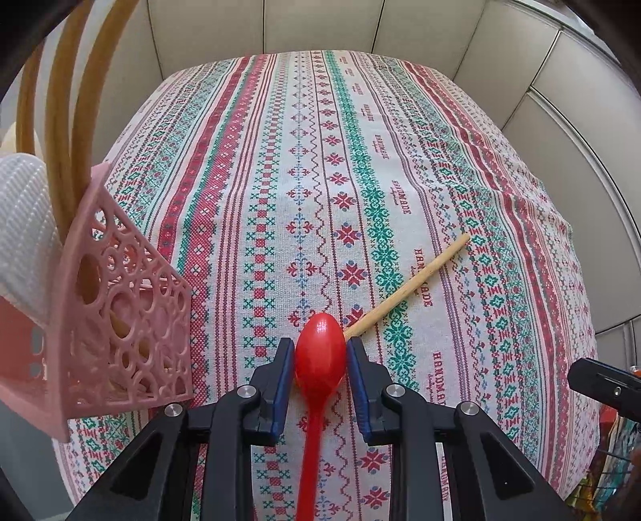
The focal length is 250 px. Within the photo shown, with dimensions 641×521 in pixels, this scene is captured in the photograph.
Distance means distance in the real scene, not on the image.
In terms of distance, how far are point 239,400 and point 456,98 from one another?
51.5 centimetres

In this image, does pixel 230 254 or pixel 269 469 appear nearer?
pixel 269 469

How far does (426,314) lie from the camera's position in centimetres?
15.0

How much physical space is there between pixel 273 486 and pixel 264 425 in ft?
0.261

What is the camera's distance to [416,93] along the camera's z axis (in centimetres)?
28.3

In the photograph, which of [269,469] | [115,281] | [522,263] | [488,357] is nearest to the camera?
[115,281]

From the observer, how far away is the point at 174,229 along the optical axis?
0.150 metres

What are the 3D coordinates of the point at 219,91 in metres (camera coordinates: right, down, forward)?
(-0.139, -0.256, 0.238)

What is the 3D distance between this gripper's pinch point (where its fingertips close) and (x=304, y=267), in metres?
0.049

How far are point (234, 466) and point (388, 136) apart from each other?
0.280 m

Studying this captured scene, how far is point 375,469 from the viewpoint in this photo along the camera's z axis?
0.367 ft

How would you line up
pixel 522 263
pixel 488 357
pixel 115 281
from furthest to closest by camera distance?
pixel 522 263
pixel 488 357
pixel 115 281

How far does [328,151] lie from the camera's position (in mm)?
202

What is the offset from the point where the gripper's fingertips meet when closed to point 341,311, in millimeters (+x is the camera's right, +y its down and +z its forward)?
(11, -17, 14)

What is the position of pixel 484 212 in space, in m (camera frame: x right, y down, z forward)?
(0.154, -0.066, 0.191)

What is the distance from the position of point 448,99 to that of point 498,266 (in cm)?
32.9

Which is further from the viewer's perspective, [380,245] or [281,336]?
[380,245]

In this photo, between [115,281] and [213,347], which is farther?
[213,347]

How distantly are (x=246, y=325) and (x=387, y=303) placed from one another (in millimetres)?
84

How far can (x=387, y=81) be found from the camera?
287 millimetres

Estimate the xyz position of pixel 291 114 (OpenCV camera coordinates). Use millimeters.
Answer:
(-33, -182, 222)

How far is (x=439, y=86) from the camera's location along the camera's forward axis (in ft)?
1.029

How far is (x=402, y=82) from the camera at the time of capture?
0.966 feet

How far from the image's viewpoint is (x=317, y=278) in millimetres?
150

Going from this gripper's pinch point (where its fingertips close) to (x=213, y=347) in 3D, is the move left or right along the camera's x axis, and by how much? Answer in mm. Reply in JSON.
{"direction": "left", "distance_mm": 62}

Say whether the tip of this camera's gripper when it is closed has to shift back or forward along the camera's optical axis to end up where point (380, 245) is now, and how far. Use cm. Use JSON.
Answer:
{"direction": "forward", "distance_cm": 3.4}

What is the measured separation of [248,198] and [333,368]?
12.7 cm
